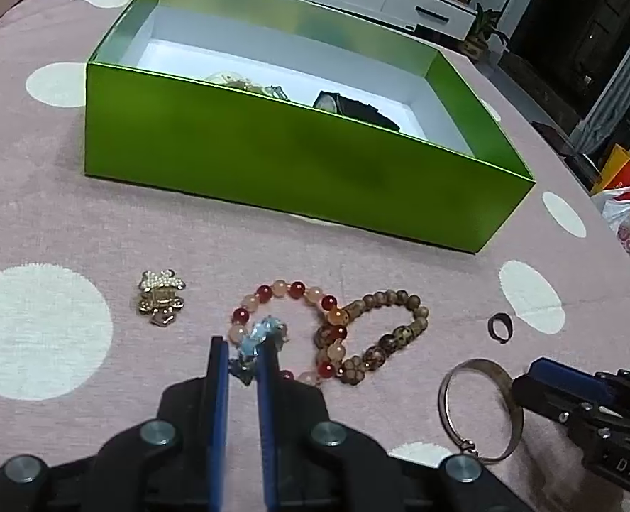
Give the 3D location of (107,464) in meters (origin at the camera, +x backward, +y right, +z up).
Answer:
(-0.065, -0.035, -0.038)

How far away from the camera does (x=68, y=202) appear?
0.206 m

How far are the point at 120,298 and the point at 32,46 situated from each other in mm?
270

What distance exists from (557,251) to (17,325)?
430mm

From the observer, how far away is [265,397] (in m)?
0.095

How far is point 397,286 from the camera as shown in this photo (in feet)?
0.853

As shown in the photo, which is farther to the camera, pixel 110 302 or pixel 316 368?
pixel 316 368

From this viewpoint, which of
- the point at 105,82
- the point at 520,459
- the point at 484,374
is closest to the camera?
the point at 105,82

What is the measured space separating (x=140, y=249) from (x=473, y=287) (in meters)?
0.216

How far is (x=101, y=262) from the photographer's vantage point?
7.58 inches

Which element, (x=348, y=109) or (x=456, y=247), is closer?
(x=456, y=247)

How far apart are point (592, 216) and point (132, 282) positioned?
54.1 cm

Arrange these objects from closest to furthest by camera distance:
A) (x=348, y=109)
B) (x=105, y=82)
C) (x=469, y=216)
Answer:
1. (x=105, y=82)
2. (x=469, y=216)
3. (x=348, y=109)

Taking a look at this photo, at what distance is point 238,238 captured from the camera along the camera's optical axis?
0.776ft

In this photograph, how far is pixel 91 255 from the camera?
19.2 cm

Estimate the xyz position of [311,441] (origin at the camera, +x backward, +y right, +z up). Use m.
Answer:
(-0.080, 0.000, -0.036)

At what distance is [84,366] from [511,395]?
0.235m

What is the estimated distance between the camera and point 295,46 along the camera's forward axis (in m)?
0.374

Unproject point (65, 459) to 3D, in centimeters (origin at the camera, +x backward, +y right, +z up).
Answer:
(-13.2, -9.0, -7.9)

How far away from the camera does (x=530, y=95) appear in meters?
2.548

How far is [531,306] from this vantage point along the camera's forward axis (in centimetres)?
30.4

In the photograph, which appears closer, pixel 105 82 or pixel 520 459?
pixel 105 82

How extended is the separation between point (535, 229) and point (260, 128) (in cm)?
30.2
